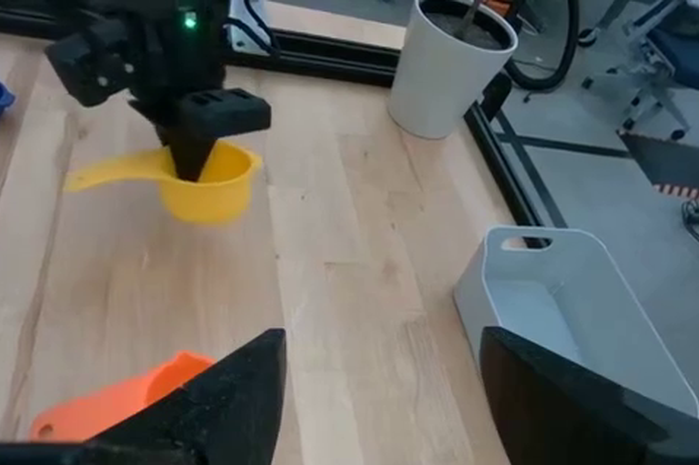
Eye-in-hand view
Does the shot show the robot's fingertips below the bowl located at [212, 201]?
Yes.
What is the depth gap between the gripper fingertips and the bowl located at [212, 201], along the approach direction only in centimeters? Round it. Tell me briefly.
Something like 28 cm.
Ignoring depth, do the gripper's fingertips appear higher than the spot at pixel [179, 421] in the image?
Yes.
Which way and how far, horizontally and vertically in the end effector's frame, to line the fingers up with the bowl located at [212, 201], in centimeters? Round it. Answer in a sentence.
It's 11 cm to the left and 3 cm down in the gripper's frame.
